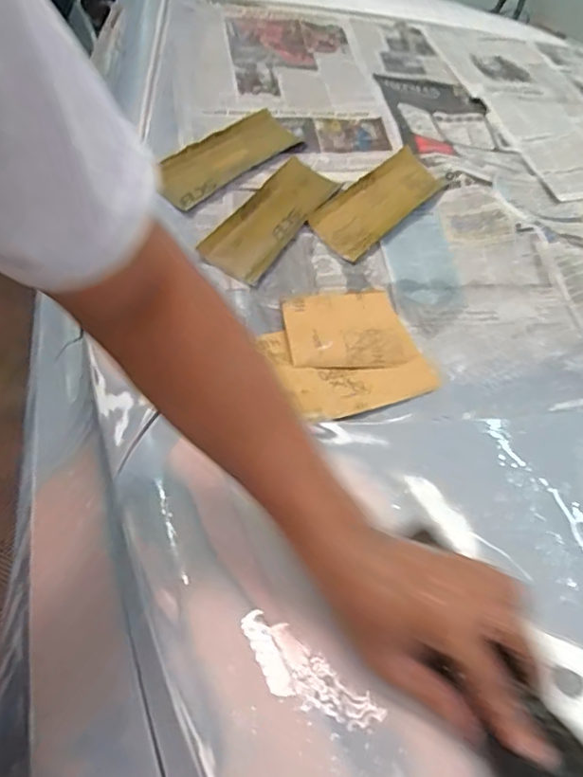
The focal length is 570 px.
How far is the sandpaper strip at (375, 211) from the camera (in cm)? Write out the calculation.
Edge pixels: (325, 245), (422, 163)
Physical size ≈ 18.5 cm
Size in pixels = √((422 − 325)² + (245 − 163)²) = 127 px
Depth = focal length × physical size / size in pixels = 570 × 18.5 / 127 = 83.0 cm
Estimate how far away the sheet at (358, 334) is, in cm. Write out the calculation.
Edge pixels: (284, 334), (404, 327)
Physical size ≈ 15.0 cm
Size in pixels = √((404 − 284)² + (334 − 327)²) = 120 px
Depth = focal length × physical size / size in pixels = 570 × 15.0 / 120 = 71.2 cm
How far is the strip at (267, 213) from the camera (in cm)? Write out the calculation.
Edge pixels: (310, 168), (221, 271)
Physical size ≈ 18.9 cm
Size in pixels = √((310 − 221)² + (271 − 168)²) = 136 px
Depth = focal length × physical size / size in pixels = 570 × 18.9 / 136 = 79.2 cm
